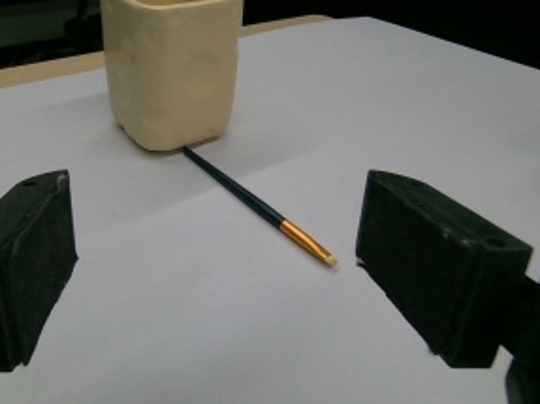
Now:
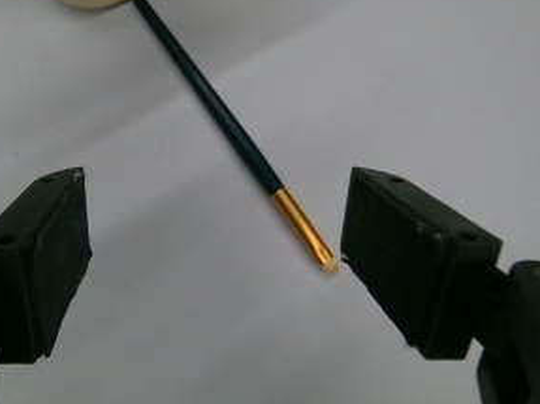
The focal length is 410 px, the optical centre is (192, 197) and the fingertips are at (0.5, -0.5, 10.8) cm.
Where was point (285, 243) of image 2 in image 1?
[291, 253]
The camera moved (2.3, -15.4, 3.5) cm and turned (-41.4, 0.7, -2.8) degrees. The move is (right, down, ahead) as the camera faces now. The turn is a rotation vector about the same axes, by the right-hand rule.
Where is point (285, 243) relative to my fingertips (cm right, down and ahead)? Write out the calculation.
In image 1: (291, 253)
Lens distortion: small
Corrected for the turn = (291, 253) rotated by (41.4, -0.7, 2.8) degrees = (308, -69)
Disparity in y = -69 - 243 = -312 px
Pixels from centre = -69 - 197 = -266 px
Depth = (focal length * move down - pixels from centre * move ahead) / disparity = (410 * (-15.4) - (-266) * 3.5) / (-312) = (-6314 - (-931)) / (-312) = -5383 / (-312) = 17.3 cm
Right of the camera = (x - centre x) * depth / focal length = (285 - 192) * 17.3 / 410 = 3.9 cm
Down from the camera = (y - centre y) * depth / focal length = (243 - 197) * 17.3 / 410 = 1.9 cm
Offset = (right, down, depth) - fingertips = (3.9, 1.9, 17.3) - (0.5, -0.5, 10.8) = (3.4, 2.4, 6.5) cm
Between the fingers? no
